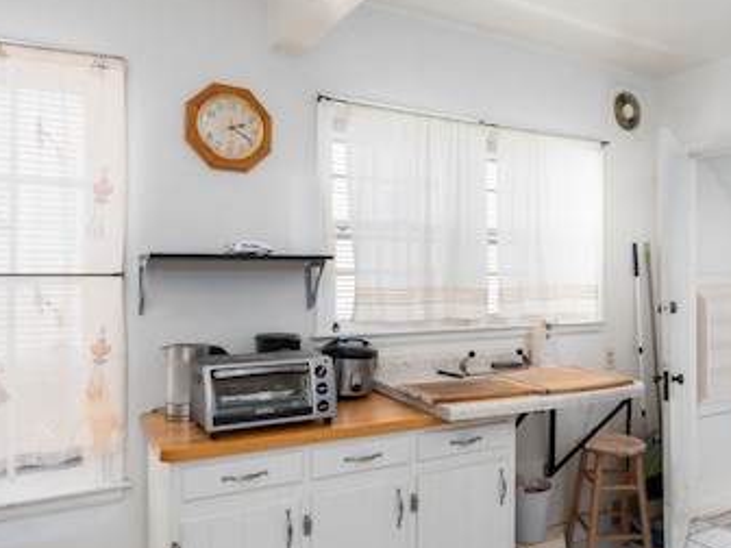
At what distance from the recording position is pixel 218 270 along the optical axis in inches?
100

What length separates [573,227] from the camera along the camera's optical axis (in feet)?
10.9

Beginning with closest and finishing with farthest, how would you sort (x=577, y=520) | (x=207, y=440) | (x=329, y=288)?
1. (x=207, y=440)
2. (x=329, y=288)
3. (x=577, y=520)

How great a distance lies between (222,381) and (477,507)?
1.11 meters

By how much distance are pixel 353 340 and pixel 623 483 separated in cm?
184

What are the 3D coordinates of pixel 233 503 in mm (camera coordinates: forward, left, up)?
(2024, 409, -742)

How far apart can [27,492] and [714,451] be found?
3.71 m

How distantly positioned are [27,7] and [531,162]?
2288 millimetres

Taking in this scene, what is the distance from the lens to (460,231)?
2.99 meters

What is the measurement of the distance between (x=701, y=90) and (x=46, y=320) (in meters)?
3.54

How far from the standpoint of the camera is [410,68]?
2.90 metres

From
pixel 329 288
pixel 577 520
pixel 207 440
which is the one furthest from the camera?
pixel 577 520

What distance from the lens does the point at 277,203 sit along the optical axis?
2642mm

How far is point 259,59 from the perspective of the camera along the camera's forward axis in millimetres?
2620

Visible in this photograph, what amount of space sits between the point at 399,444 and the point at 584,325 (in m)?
1.61

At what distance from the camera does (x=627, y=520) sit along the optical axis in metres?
3.25

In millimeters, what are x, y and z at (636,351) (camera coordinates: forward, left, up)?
(3544, -1683, -478)

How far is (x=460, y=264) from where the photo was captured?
3.00m

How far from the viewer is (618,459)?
10.9 feet

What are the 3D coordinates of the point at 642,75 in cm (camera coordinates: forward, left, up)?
(360, -175, 125)

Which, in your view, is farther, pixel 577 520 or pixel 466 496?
pixel 577 520

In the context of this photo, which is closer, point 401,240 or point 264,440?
point 264,440

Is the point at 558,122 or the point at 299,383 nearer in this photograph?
the point at 299,383
